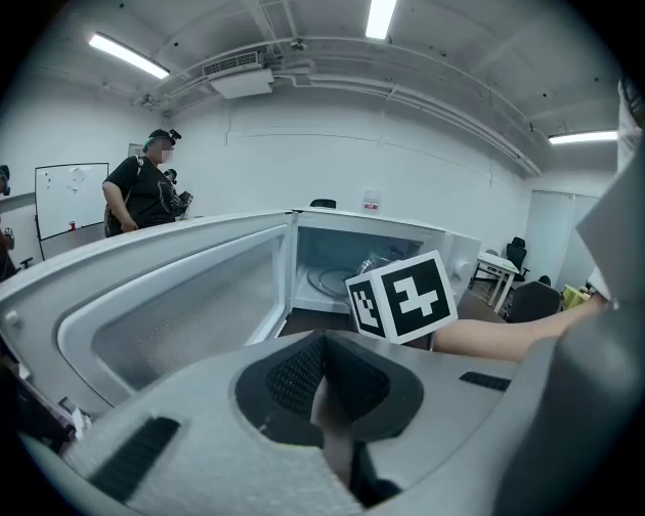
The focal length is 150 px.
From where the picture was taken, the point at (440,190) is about 2.15 m away.
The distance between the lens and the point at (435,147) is 1.94 m.
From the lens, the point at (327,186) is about 2.28 m away.
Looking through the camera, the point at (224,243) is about 0.13 m away.
